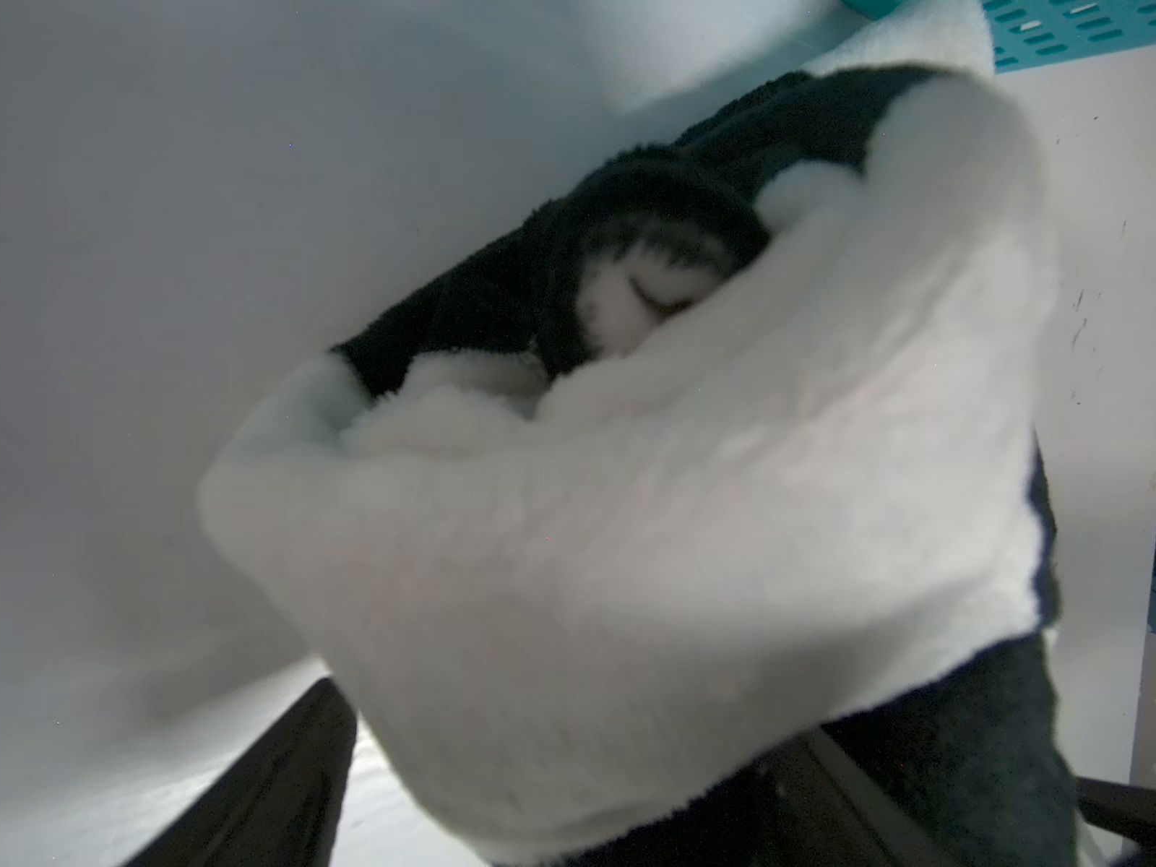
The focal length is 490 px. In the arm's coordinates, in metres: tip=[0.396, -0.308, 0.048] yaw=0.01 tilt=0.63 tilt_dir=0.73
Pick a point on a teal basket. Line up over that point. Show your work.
Teal basket: pixel (1044, 31)
Where the gripper would land: (487, 628)
Error right in the picture ≈ 0.182 m
Error up in the picture ≈ 0.168 m
Picture right, in the arm's axes = (cos(yaw), sin(yaw)) = (cos(0.01), sin(0.01)) = (1.000, 0.010)
Picture up, in the arm's axes = (-sin(yaw), cos(yaw)) = (-0.010, 1.000)
Move = error right × picture right + error up × picture up = 0.182 × (1.000, 0.010) + 0.168 × (-0.010, 1.000) = (0.180, 0.170) m
New position = tip + move = (0.396, -0.308) + (0.180, 0.170) = (0.576, -0.138) m
Length of the move = √(0.180² + 0.170²) = 0.248 m
Lined up to begin with (within 0.02 m)? 0.248 ≥ 0.02, so no
